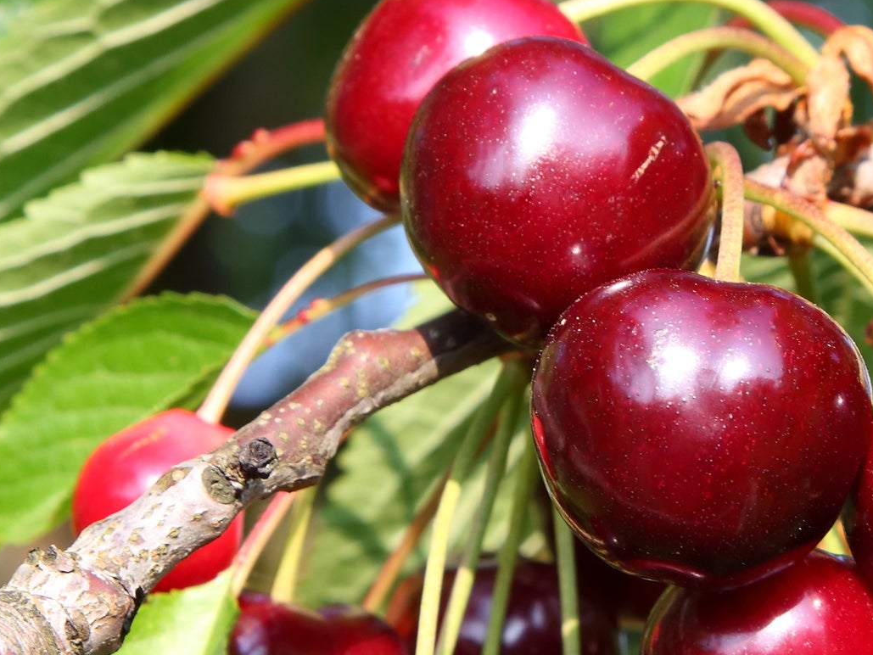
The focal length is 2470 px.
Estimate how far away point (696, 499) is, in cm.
16.4
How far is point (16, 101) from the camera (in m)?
0.214
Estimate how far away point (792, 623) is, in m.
0.171
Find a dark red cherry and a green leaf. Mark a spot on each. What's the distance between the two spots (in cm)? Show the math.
Dark red cherry: at (701, 423), depth ≈ 16.4 cm
Green leaf: at (91, 409), depth ≈ 21.6 cm
Offset across the image ≈ 5.0 cm
Depth offset = 21.6 − 16.4 = 5.2 cm
Total distance = √(offset across the image² + depth offset²) = √(5.0² + 5.2²) = 7.2 cm
